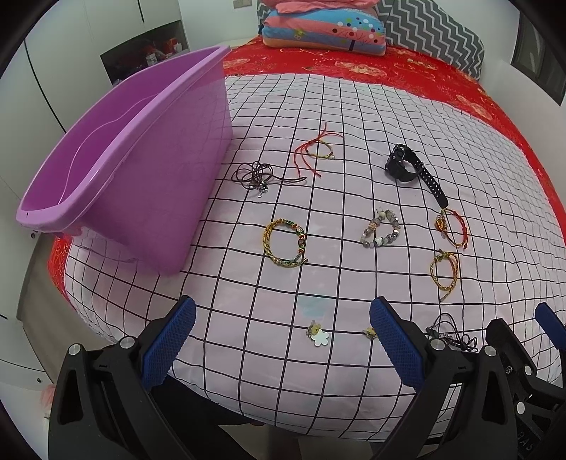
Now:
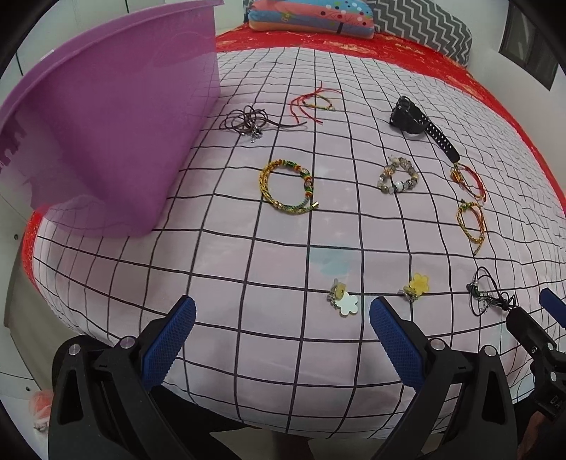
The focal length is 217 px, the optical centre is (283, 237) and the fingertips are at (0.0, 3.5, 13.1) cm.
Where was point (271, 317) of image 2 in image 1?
[265, 343]
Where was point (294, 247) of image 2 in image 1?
[286, 294]
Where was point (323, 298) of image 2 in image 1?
[303, 333]
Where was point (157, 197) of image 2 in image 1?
[183, 247]
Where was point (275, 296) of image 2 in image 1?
[269, 329]
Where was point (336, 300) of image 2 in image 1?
[312, 335]
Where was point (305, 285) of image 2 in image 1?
[291, 322]
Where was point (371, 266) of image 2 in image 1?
[342, 311]
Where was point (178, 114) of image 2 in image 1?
[194, 163]
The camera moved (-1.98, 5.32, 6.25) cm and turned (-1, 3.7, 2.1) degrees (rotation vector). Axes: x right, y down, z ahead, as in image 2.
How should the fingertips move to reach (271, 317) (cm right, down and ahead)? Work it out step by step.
Same point in image 1: (265, 343)
Lens distortion: too large to triangulate
Estimated depth ≈ 15.7 cm
Right of the camera ≈ -0.9 cm
Down from the camera ≈ 6.1 cm
From the fingertips = (right, down, depth) - fingertips = (-0.9, 6.1, 15.7) - (0.0, 3.5, 13.1) = (-0.9, 2.6, 2.6) cm
If I closed now, would that point be between the fingertips? no
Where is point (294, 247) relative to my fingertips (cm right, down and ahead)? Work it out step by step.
Same point in image 1: (286, 294)
Lens distortion: small
Without the rotation = (286, 294) rotated by (1, -3.7, -2.1) degrees = (274, 290)
Disparity in y = 290 - 247 = 43 px
Pixels from centre = 290 - 237 = 53 px
Depth = (focal length * move down - pixels from centre * move ahead) / disparity = (217 * 5.32 - 53 * 6.25) / 43 = (1154.44 - 331.25) / 43 = 823.19 / 43 = 19.1 cm
Right of the camera = (x - centre x) * depth / focal length = (294 - 283) * 19.1 / 217 = 1.0 cm
Down from the camera = (y - centre y) * depth / focal length = (247 - 237) * 19.1 / 217 = 0.9 cm
From the fingertips = (right, down, depth) - fingertips = (1.0, 0.9, 19.1) - (0.0, 3.5, 13.1) = (1.0, -2.6, 6.0) cm
If I closed now, would that point be between the fingertips? no
